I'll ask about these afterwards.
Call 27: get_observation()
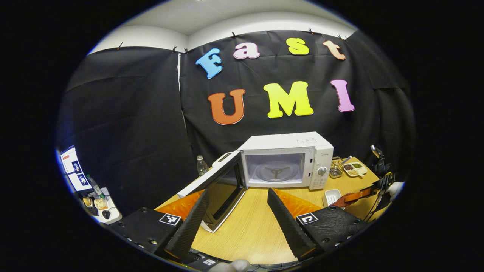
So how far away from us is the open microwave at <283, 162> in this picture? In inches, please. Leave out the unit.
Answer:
25.6
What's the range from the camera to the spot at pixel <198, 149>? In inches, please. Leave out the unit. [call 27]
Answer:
39.5
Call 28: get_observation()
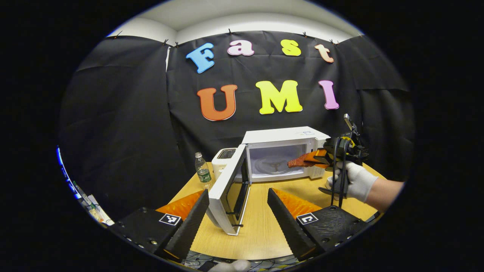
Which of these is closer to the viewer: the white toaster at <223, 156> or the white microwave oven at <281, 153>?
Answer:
white toaster
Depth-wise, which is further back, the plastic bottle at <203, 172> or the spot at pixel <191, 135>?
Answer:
spot at pixel <191, 135>
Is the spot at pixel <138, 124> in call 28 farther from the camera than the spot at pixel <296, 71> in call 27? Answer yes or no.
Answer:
no
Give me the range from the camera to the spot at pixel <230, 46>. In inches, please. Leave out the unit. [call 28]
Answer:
29.0
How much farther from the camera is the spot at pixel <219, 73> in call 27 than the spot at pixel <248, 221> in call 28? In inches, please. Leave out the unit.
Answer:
21.0
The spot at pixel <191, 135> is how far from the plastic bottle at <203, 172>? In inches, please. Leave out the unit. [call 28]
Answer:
18.2
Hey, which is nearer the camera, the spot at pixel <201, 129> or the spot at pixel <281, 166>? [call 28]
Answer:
spot at pixel <281, 166>
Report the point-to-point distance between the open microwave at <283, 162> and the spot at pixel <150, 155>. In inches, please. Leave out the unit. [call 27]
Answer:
36.1
